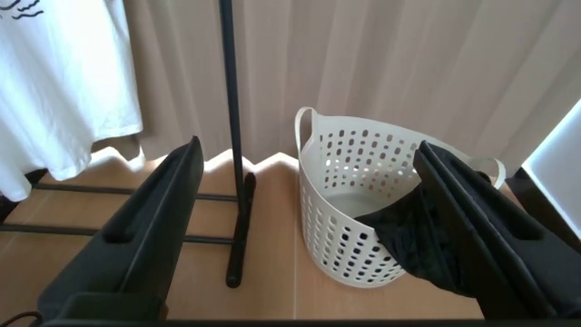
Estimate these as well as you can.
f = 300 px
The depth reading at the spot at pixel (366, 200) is 38.9 inches.
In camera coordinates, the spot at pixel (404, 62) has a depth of 32.3 inches.
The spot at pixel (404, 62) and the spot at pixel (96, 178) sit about 42.9 inches from each other.
